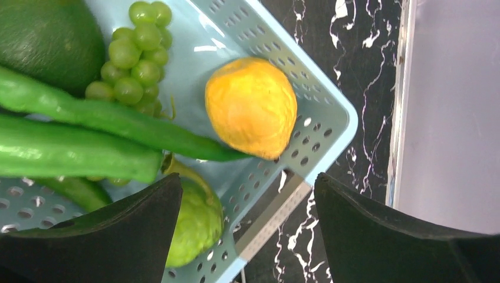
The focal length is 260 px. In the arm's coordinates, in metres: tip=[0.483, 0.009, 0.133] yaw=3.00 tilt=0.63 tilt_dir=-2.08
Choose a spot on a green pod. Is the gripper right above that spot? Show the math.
Green pod: at (30, 96)
Going straight down, the gripper lands at: (228, 147)
Offset right in the image ≈ -0.110 m
Offset up in the image ≈ 0.047 m
Image right, in the arm's axes = (cos(yaw), sin(yaw)) = (cos(3.00), sin(3.00)) = (-0.990, 0.141)
Image up, in the arm's axes = (-sin(yaw), cos(yaw)) = (-0.141, -0.990)
Move = offset right × image right + offset up × image up = -0.110 × (-0.990, 0.141) + 0.047 × (-0.141, -0.990) = (0.102, -0.062) m
New position = tip + move = (0.483, 0.009) + (0.102, -0.062) = (0.585, -0.053) m
Distance to move = √(0.102² + (-0.062)²) = 0.119 m
Lined up (within 0.02 m)? 0.119 ≥ 0.02, so no
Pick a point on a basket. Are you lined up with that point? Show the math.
Basket: at (224, 29)
Going straight down, the gripper lands at: (228, 147)
Offset right in the image ≈ 0.007 m
Offset up in the image ≈ 0.091 m
Image right, in the arm's axes = (cos(yaw), sin(yaw)) = (cos(3.00), sin(3.00)) = (-0.990, 0.141)
Image up, in the arm's axes = (-sin(yaw), cos(yaw)) = (-0.141, -0.990)
Move = offset right × image right + offset up × image up = 0.007 × (-0.990, 0.141) + 0.091 × (-0.141, -0.990) = (-0.020, -0.089) m
New position = tip + move = (0.483, 0.009) + (-0.020, -0.089) = (0.463, -0.080) m
Distance to move = √((-0.020)² + (-0.089)²) = 0.091 m
Lined up (within 0.02 m)? 0.091 ≥ 0.02, so no
